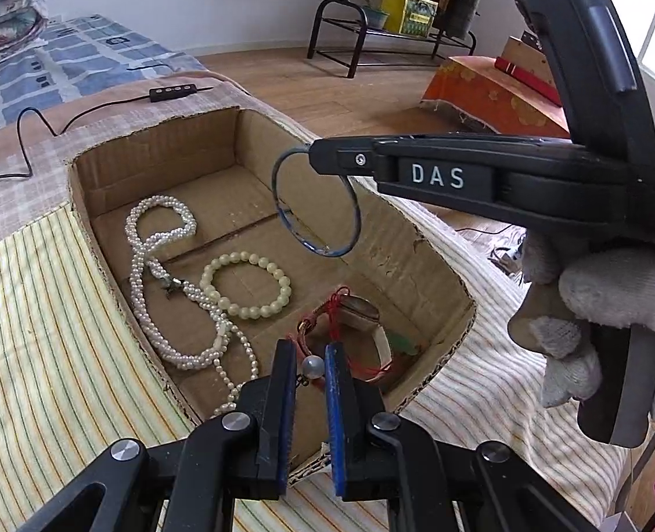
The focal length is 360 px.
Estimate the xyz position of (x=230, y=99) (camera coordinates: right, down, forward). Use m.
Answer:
(-0.126, -0.219, 0.422)

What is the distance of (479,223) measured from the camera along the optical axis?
37.75 inches

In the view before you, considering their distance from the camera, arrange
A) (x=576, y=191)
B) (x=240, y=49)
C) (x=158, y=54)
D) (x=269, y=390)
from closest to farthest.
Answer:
(x=576, y=191) → (x=269, y=390) → (x=158, y=54) → (x=240, y=49)

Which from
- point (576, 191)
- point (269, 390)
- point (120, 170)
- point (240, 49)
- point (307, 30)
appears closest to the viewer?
point (576, 191)

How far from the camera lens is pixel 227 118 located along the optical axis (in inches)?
11.05

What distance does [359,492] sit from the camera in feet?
0.22

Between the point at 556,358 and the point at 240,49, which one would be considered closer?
the point at 556,358

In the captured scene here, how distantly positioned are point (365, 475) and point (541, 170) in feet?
0.26

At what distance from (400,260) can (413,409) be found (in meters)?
0.10

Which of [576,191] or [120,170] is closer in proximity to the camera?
[576,191]

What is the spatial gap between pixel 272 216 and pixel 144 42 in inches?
28.93

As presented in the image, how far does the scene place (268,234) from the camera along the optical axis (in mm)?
271

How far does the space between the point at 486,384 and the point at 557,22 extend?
0.23 m

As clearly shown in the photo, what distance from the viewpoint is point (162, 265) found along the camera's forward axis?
0.748ft

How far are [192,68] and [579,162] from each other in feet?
2.11

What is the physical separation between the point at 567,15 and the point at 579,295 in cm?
7.8

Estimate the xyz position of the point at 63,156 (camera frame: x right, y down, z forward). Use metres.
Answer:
(-0.278, -0.116, 0.290)

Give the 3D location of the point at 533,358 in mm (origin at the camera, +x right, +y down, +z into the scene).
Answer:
(172, 77, 255)

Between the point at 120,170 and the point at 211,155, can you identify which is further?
the point at 211,155

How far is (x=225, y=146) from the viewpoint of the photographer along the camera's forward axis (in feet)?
0.98

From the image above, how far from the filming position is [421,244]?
8.79 inches

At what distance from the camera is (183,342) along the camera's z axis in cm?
19.7

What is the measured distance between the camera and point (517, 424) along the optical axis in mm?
210
